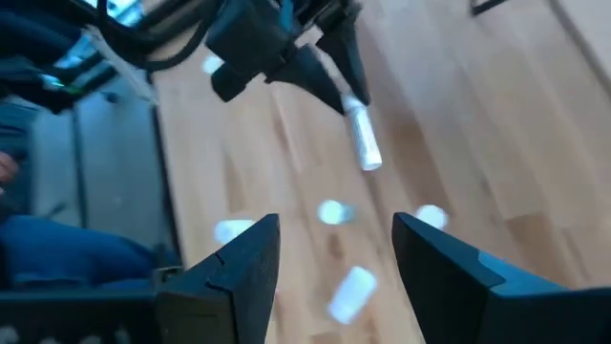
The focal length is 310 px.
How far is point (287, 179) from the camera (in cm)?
44.1
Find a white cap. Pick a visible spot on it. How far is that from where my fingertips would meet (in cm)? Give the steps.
Where the fingertips would meet: pixel (342, 226), depth ≈ 10.9 cm
White cap: pixel (357, 288), depth ≈ 37.2 cm
Ahead = object depth - fingertip depth = 37.2 - 10.9 = 26.3 cm
Right of the fingertips ≈ 4.4 cm
Down from the fingertips ≈ 11.9 cm
Total distance = √(ahead² + right² + down²) = √(26.3² + 4.4² + 11.9²) = 29.2 cm
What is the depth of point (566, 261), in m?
0.314
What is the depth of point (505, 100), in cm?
35.2
